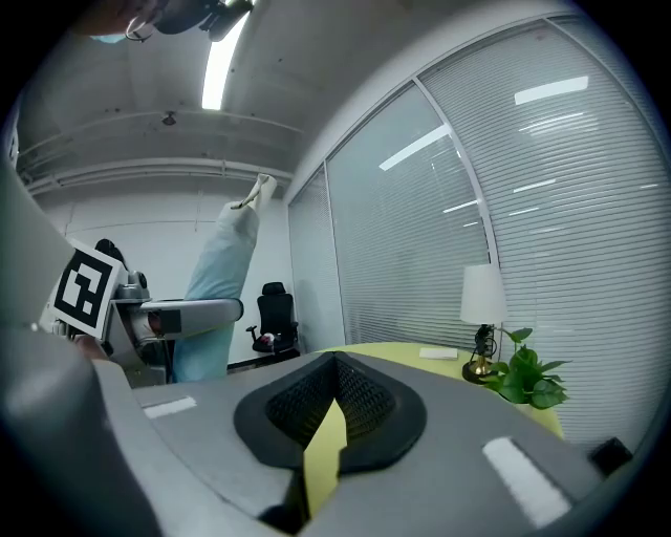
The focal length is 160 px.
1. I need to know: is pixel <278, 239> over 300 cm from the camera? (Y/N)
N
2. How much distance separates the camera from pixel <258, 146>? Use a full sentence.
Relative to the camera, pixel <258, 146> sits at a depth of 206.0 cm.
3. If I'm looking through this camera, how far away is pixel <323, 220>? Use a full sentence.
Looking through the camera, pixel <323, 220> is about 153.6 cm away.
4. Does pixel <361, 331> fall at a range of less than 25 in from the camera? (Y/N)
N
